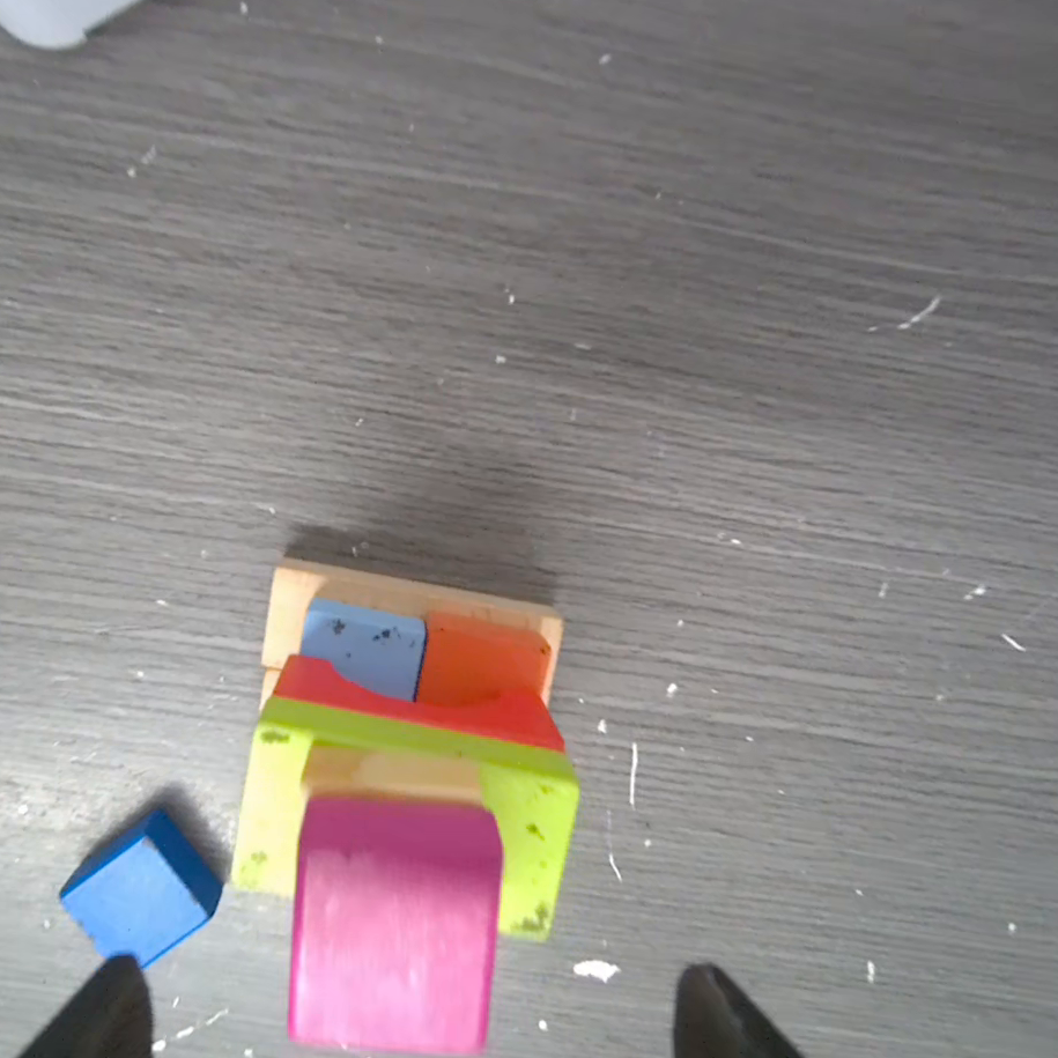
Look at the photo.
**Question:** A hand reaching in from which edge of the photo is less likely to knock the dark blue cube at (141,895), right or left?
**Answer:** right

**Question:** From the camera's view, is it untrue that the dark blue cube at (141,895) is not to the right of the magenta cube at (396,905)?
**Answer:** no

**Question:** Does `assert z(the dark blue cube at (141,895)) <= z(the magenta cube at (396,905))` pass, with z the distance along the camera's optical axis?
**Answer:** no

